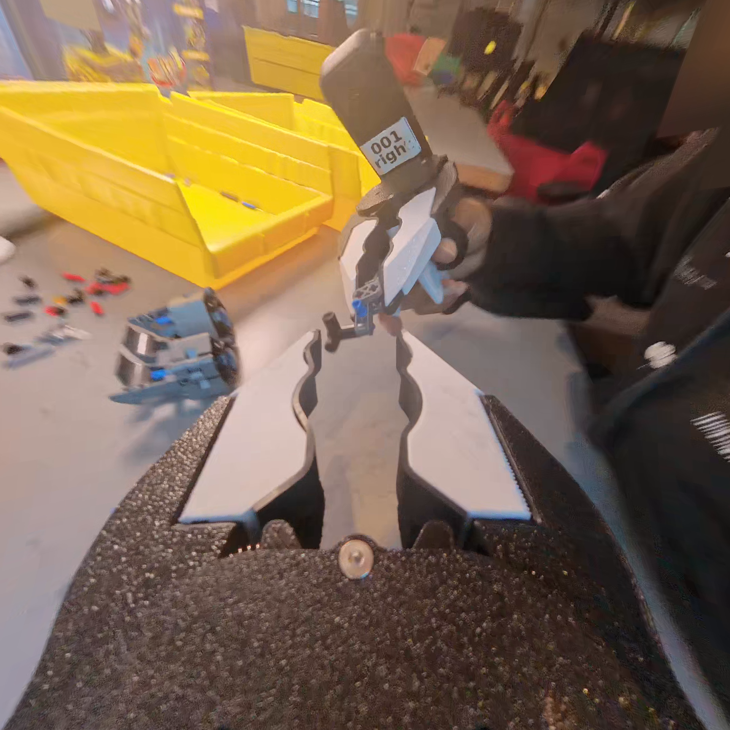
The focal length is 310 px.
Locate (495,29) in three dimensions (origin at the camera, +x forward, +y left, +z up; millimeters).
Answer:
(3398, -1445, 3719)

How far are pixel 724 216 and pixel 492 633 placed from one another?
308 mm

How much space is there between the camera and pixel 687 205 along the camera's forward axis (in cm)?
24.8

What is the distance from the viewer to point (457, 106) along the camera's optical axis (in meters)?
1.436

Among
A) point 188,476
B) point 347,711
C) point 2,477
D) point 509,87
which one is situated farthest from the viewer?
point 509,87

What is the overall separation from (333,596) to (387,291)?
138 millimetres

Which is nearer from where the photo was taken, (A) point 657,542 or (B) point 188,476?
(B) point 188,476

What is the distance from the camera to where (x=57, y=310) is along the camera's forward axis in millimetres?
251

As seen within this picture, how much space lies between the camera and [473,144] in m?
0.754

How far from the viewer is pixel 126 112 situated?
1.286ft

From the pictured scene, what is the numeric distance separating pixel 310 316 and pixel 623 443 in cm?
27.5

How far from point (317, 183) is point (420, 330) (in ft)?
0.777

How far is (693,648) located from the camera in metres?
0.160

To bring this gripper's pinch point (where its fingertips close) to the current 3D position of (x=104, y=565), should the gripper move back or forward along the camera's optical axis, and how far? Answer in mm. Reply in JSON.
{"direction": "back", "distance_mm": 98}

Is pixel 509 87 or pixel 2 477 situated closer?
pixel 2 477

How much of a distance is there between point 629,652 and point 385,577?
0.121 feet

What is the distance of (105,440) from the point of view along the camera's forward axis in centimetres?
19.1

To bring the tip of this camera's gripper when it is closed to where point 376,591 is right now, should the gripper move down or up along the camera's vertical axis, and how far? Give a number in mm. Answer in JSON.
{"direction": "down", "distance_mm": 50}

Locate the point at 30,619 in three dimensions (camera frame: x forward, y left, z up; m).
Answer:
(0.134, 0.147, -0.112)

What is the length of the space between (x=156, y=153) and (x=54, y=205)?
177mm

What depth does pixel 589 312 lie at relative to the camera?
371mm

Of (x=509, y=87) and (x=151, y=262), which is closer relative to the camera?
(x=151, y=262)

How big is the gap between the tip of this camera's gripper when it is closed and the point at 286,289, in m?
0.204

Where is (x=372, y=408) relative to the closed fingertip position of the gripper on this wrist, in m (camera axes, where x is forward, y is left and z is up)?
(0.086, -0.005, -0.048)

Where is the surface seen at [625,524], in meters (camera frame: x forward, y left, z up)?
(0.204, -0.173, -0.106)

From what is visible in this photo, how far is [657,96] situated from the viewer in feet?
2.791

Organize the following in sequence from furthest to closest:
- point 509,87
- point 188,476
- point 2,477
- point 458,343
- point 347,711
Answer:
point 509,87 → point 458,343 → point 2,477 → point 188,476 → point 347,711
